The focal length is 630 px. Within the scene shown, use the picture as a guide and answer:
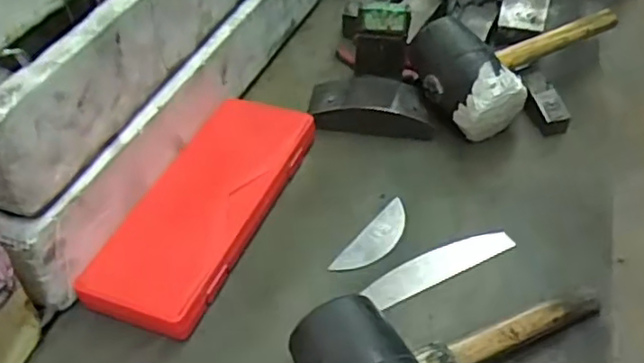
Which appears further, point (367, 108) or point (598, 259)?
point (367, 108)

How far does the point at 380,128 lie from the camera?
0.63 meters

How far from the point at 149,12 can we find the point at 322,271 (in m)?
0.24

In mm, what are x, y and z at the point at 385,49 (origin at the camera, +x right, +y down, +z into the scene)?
(62, -128, 617)

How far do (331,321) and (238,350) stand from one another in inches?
3.86

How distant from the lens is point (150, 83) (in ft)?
1.72

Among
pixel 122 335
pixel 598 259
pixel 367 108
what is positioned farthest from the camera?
pixel 367 108

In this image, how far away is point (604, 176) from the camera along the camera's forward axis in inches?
23.29

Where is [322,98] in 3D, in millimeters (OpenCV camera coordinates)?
(0, -83, 639)

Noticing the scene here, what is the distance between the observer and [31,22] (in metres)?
0.42

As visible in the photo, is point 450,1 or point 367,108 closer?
point 367,108

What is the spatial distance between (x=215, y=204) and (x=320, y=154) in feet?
0.39

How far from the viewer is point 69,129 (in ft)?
1.46

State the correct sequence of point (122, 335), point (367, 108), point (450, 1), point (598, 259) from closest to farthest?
point (122, 335), point (598, 259), point (367, 108), point (450, 1)

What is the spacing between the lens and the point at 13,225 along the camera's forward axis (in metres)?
0.44

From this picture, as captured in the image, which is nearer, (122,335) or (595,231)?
(122,335)

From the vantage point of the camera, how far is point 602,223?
0.55 m

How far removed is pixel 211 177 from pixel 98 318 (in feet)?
0.48

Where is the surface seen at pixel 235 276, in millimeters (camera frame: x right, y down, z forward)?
(-68, 75, 496)

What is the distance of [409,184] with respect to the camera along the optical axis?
0.59 metres

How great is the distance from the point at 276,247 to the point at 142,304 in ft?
0.38

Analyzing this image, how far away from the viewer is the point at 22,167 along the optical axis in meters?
0.41

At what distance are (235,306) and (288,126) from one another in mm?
187
